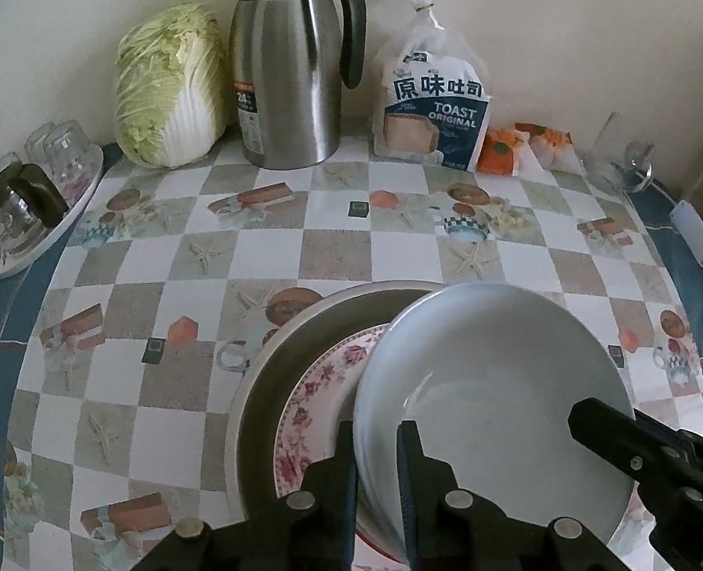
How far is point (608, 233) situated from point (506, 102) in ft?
0.794

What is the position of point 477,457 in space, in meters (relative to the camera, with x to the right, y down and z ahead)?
(0.053, 0.071, 0.131)

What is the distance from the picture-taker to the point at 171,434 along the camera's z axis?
24.1 cm

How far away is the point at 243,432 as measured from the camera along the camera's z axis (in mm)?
186

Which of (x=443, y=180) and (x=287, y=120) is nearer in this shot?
(x=287, y=120)

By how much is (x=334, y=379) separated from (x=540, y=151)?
0.438m

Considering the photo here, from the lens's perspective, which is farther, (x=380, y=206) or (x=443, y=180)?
(x=443, y=180)

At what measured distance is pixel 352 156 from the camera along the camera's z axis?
43.8cm

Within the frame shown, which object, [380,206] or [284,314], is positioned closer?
[284,314]

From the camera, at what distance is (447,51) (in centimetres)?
32.1

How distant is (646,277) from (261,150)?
20.25 inches

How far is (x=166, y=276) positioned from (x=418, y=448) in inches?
12.44

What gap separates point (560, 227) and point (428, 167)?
0.181 meters

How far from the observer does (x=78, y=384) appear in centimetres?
25.8

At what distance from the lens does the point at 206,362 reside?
0.909 ft

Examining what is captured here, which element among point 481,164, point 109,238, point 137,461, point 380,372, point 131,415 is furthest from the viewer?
point 481,164

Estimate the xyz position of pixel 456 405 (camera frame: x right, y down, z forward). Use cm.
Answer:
(4.6, 5.2, 14.4)

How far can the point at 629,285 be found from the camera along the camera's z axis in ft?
1.123

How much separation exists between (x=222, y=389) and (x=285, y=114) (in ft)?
0.965

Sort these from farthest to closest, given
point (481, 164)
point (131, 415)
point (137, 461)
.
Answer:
point (481, 164) → point (131, 415) → point (137, 461)

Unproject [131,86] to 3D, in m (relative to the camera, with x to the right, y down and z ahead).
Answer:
(-0.242, -0.230, 0.294)

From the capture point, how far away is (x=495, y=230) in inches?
14.64

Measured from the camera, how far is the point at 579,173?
44.8 centimetres
